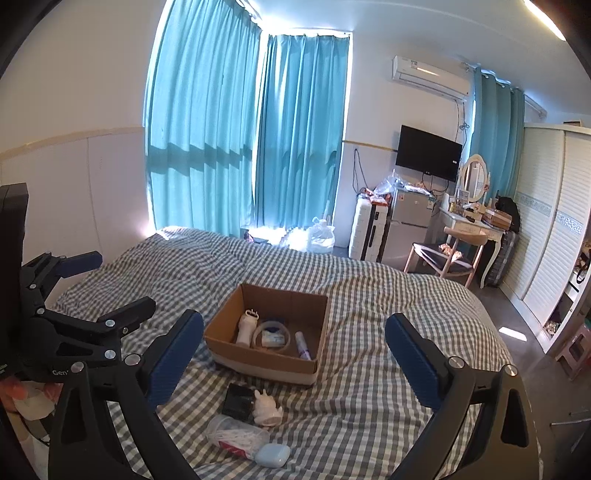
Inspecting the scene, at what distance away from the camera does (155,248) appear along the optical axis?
0.737 m

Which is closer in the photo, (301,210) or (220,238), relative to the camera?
(220,238)

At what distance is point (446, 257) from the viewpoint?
150.7 centimetres

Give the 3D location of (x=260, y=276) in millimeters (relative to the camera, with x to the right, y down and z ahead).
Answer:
(-113, 89, 721)

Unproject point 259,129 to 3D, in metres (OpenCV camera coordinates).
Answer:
(-0.387, -1.280, 2.199)

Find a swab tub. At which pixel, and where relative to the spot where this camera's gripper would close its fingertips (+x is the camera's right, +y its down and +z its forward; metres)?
(236,437), offset (-0.093, 0.257, 0.124)

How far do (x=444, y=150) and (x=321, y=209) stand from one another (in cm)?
155.6

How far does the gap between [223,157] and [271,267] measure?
4.298 feet

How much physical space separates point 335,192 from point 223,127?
1338 mm

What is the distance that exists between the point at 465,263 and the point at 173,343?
1.960 meters

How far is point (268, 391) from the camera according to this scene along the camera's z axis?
398mm

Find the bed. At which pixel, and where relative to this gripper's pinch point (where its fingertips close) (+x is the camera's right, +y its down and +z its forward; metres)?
(369,296), offset (0.222, 0.108, 0.523)

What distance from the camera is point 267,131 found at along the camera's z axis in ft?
7.361

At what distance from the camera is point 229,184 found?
1.887 metres

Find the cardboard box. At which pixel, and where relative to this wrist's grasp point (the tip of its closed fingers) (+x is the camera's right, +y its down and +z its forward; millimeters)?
[265, 363], offset (-54, 169, 239)

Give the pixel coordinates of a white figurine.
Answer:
(268,406)

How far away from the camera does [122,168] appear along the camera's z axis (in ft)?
2.366

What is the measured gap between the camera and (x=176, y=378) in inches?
2.82

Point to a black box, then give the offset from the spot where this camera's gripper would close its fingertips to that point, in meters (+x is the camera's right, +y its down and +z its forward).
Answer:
(238,401), offset (-0.102, 0.234, 0.201)

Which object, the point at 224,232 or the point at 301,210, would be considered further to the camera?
the point at 301,210

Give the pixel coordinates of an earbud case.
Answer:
(272, 455)

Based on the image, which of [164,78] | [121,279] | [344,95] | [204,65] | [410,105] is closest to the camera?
[121,279]

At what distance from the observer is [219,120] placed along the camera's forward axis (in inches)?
58.32
